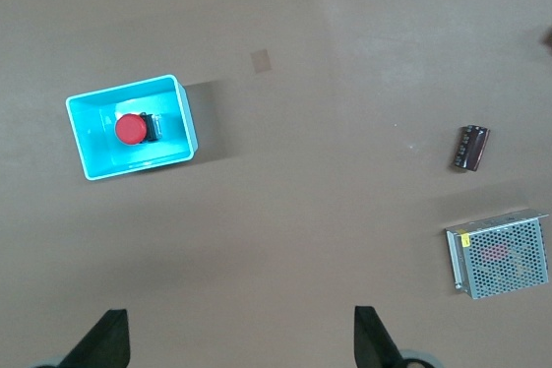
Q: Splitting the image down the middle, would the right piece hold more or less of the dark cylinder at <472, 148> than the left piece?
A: more
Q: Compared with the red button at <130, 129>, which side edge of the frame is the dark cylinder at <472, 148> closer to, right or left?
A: right
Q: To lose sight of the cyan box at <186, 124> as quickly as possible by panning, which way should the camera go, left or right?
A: right
